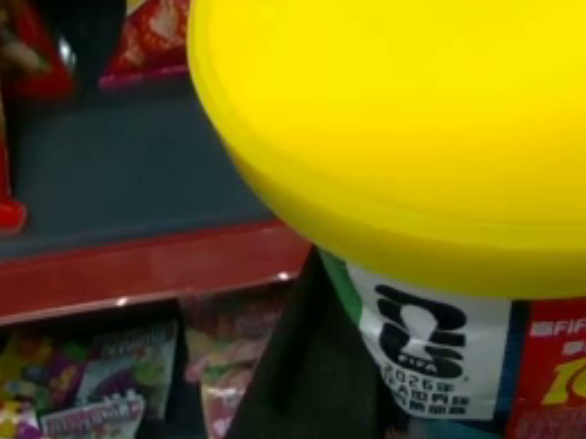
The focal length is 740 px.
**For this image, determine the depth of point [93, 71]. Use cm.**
It's roughly 61.4 centimeters from the lens.

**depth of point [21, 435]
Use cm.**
Its depth is about 85.6 centimeters.

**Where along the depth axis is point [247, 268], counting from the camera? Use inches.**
It's 18.2 inches away.

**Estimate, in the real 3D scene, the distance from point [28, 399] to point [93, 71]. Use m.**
Roughly 0.444 meters in a straight line.

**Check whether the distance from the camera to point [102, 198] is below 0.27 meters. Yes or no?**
No.

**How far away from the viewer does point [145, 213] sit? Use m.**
Its depth is about 0.480 meters.

